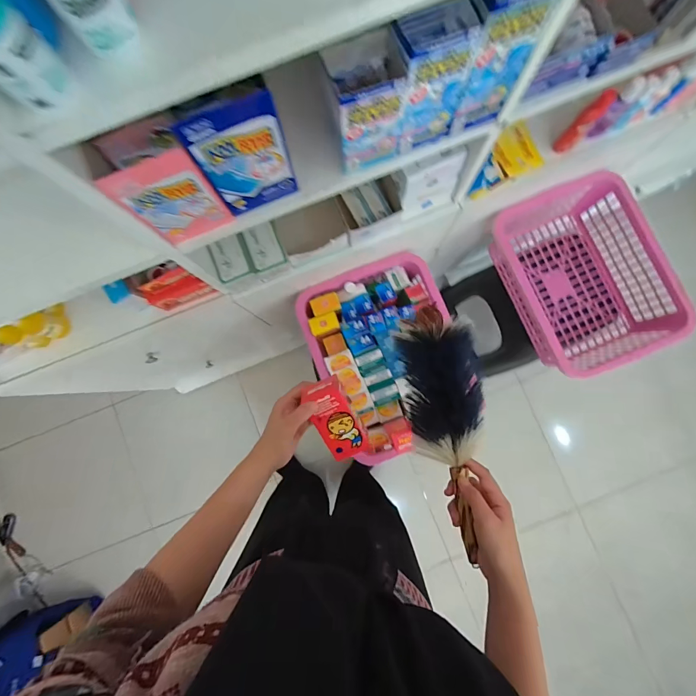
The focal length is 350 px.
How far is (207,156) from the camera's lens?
1.177 ft

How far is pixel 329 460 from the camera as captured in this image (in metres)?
1.274

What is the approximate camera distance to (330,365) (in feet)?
2.468

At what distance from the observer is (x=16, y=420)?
1399 mm

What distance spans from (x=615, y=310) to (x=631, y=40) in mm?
605

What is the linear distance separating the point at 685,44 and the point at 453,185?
0.346 metres

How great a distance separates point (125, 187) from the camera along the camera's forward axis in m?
0.342

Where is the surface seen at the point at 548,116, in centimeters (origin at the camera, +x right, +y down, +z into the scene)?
(38.3, -44.4, 66.6)

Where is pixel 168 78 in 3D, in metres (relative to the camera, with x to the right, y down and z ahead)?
(-0.143, -0.214, 0.276)

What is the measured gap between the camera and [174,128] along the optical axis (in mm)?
320

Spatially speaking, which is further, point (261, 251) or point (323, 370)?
point (323, 370)

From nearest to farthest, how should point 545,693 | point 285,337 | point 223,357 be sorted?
1. point 545,693
2. point 223,357
3. point 285,337

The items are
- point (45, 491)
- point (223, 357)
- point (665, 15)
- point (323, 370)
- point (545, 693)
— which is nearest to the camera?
point (545, 693)

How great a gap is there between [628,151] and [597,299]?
1.111ft

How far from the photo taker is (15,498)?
1.313m

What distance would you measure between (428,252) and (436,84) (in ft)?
1.706

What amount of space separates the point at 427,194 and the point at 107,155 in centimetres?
49.0

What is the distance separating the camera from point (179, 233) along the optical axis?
18.10 inches

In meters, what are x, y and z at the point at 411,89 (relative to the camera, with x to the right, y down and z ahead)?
(0.067, -0.273, 0.367)

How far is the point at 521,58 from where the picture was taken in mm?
383

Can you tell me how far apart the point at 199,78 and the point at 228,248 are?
13.88 inches

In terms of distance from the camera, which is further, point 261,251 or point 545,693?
point 261,251

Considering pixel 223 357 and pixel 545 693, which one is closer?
pixel 545 693
